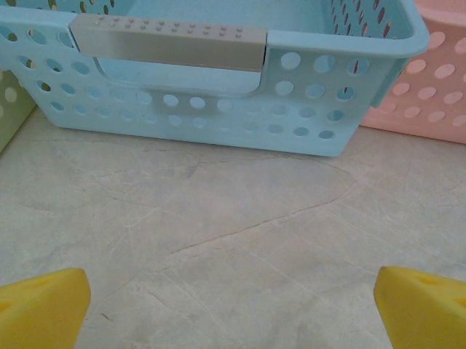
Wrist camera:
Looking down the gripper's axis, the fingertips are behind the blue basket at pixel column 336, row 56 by 56 mm.
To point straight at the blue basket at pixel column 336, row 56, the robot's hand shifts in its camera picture up.
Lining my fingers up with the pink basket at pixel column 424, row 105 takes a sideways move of 118 mm to the right.
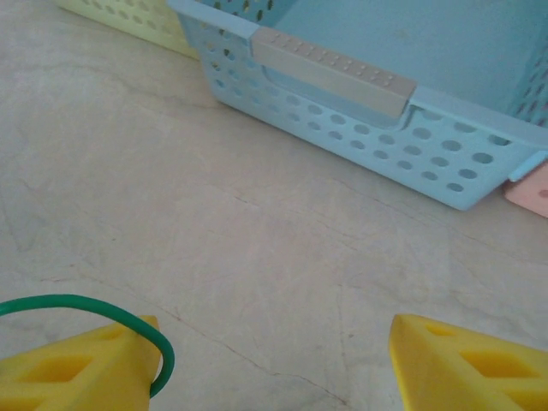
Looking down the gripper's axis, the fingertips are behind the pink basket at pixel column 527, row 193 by 106 mm.
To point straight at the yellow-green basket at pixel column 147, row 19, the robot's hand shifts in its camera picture up.
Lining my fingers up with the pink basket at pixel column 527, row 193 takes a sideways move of 144 mm to the right.
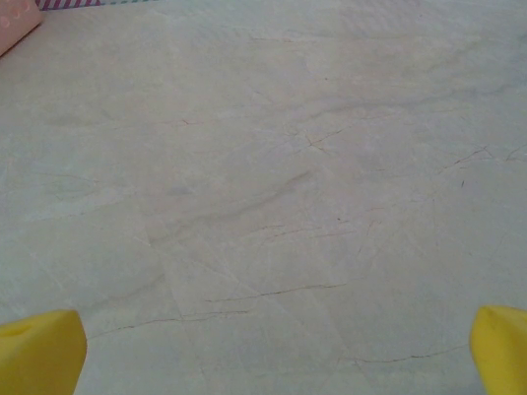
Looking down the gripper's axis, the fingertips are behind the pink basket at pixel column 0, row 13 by 292 mm.
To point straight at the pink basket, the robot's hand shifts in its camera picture up.
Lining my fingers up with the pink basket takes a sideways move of 235 mm to the left.
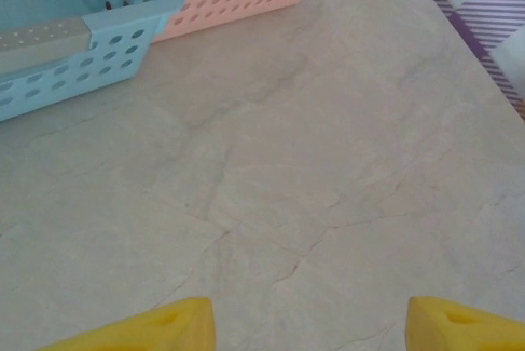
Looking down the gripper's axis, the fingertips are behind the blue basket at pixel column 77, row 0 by 249 mm.
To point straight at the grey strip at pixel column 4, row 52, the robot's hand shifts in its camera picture up.
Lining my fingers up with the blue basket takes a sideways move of 163 mm to the left.
